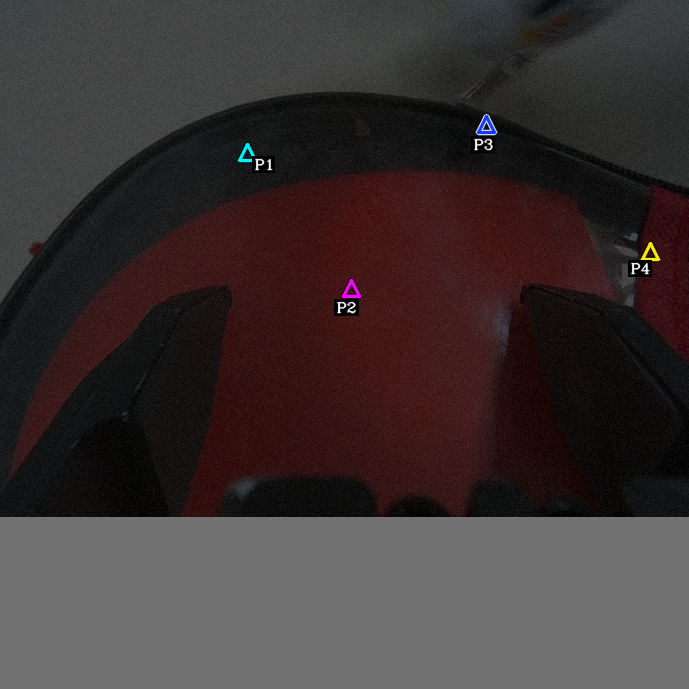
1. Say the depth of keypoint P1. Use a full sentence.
By my estimate, keypoint P1 is 14.3 centimeters from the camera.
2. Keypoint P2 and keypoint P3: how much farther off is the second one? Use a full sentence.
From the camera, keypoint P3 is more distant than keypoint P2 by 3.8 centimeters.
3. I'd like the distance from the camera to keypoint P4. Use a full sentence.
The z-distance from the camera to keypoint P4 is 11.5 centimeters.
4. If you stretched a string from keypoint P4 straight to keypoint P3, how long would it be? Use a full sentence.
The Euclidean distance from keypoint P4 to keypoint P3 measures 6.5 centimeters.
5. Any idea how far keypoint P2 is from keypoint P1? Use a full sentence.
The distance separating keypoint P2 and keypoint P1 is roughly 6.0 centimeters.
